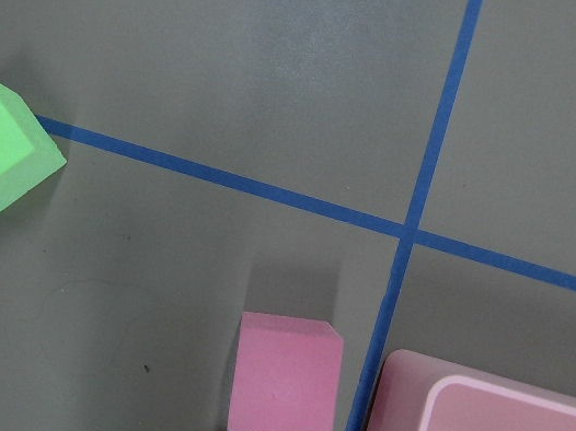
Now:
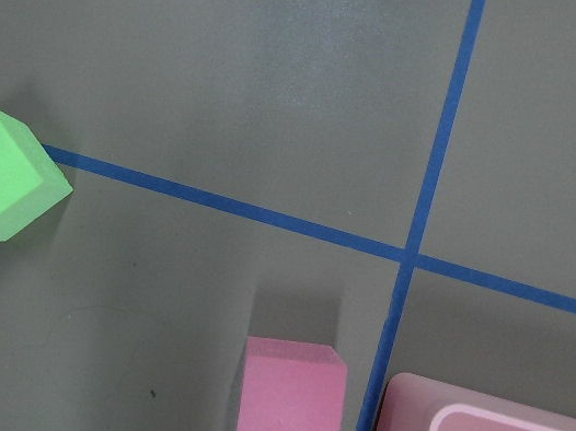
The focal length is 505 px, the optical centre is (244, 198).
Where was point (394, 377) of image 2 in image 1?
[392, 354]
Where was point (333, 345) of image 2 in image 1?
[330, 319]
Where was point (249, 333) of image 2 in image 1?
[245, 307]
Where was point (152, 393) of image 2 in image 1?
[146, 368]
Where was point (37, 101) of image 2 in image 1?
[31, 71]
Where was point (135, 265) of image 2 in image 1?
[129, 238]
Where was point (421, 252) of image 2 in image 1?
[420, 227]
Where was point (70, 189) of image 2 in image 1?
[63, 161]
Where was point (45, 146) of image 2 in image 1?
[38, 116]
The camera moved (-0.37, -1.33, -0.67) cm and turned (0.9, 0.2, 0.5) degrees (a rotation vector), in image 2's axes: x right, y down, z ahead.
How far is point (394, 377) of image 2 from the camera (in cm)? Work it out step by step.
Match in image 1: (392, 354)
Lens distortion: small
With the camera's turn undone = (392, 354) rotated by (-0.9, -0.2, -0.5) degrees = (392, 361)
Disparity in y = 361 - 377 = -16 px
Pixels from centre = 361 - 198 = 163 px
Depth = (focal length · move down - pixels from centre · move ahead) / disparity = (505 · (-1.33) - 163 · (-0.67)) / (-16) = (-671.65 - (-109.21)) / (-16) = -562.44 / (-16) = 35.2 cm
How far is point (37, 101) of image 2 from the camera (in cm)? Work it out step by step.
Match in image 1: (31, 71)
Lens distortion: small
With the camera's turn undone = (31, 71) rotated by (-0.9, -0.2, -0.5) degrees = (29, 81)
Disparity in y = 81 - 101 = -20 px
Pixels from centre = 81 - 198 = -117 px
Depth = (focal length · move down - pixels from centre · move ahead) / disparity = (505 · (-1.33) - (-117) · (-0.67)) / (-20) = (-671.65 - 78.39) / (-20) = -750.04 / (-20) = 37.5 cm
